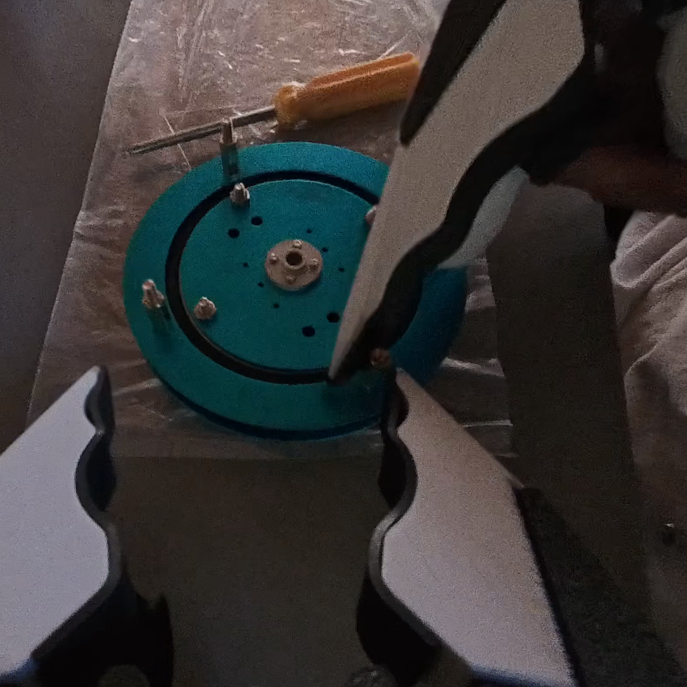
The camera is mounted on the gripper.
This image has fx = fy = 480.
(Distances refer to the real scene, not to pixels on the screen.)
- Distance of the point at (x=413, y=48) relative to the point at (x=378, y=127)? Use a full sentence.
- Measured point to point, the point at (x=378, y=127) and the point at (x=413, y=48) are 6.0 cm apart.
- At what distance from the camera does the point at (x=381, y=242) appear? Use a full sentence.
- From where the picture was taken, the point at (x=381, y=242) is about 13.8 cm away.
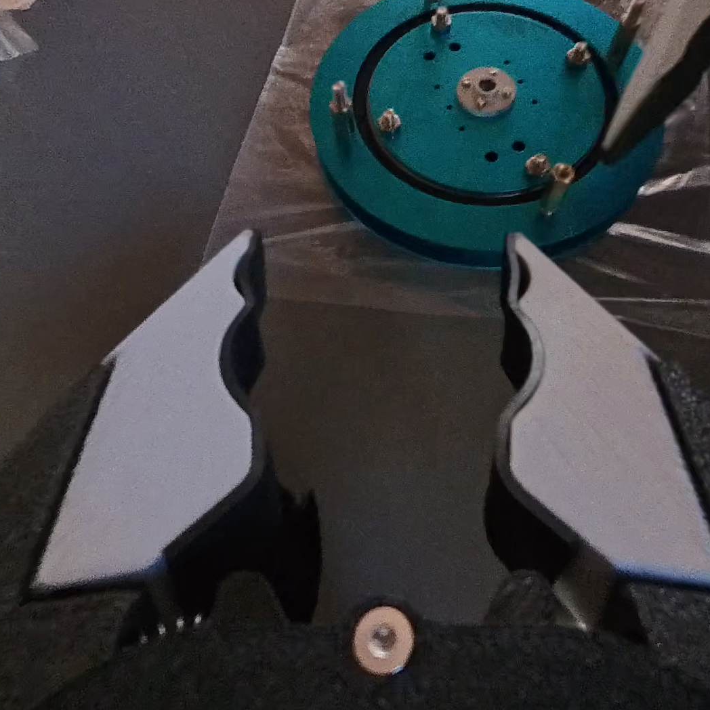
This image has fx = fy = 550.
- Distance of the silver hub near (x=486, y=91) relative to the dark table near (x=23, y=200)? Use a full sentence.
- Measured point to point, the dark table near (x=23, y=200) and the silver hub near (x=486, y=91) are 17.6 cm apart.
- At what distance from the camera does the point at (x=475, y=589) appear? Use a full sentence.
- From where the picture was taken, the point at (x=475, y=589) is about 15.7 cm away.
